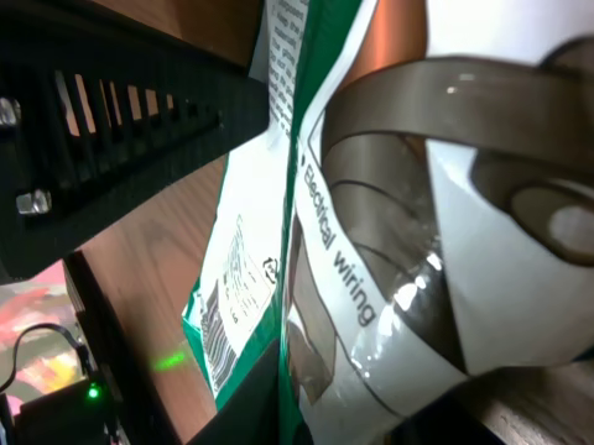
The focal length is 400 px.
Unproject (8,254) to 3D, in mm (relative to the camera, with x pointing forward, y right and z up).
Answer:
(94, -64, -7)

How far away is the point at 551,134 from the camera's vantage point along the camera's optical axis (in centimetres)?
5.0

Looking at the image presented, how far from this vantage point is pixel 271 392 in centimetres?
6.9

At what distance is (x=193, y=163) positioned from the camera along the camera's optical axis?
115 mm

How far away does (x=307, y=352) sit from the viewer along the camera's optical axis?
0.072 meters

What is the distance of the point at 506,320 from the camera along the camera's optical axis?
0.167 feet

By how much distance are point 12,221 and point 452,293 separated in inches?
3.68

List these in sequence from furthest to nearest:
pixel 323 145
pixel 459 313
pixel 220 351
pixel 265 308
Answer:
pixel 220 351 → pixel 265 308 → pixel 323 145 → pixel 459 313

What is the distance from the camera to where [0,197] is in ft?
0.295

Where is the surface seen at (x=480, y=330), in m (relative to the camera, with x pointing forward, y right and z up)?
(0.052, 0.025, -0.015)

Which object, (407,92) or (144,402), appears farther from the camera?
(144,402)

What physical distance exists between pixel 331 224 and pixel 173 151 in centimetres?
5.9

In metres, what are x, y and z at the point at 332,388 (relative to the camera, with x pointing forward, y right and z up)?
(0.067, 0.006, -0.028)

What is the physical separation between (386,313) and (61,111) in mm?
84

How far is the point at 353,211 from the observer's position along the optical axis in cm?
6.5

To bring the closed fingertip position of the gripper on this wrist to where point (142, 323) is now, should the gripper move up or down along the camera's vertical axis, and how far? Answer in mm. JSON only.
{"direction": "down", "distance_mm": 45}

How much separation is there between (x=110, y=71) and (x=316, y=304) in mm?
68

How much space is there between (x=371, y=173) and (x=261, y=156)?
76 mm

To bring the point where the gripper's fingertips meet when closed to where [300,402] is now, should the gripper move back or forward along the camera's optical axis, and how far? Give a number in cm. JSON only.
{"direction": "back", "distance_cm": 2.0}

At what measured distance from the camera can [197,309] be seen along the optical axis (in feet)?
0.648

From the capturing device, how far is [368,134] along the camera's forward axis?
0.064 metres

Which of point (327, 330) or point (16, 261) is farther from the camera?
point (16, 261)

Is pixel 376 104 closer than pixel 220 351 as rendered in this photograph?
Yes

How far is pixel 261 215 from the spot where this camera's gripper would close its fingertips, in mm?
58

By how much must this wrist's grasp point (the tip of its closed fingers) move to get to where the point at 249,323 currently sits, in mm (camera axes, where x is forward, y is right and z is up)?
(50, -24, -1)

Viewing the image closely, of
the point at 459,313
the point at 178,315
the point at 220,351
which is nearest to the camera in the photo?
the point at 459,313
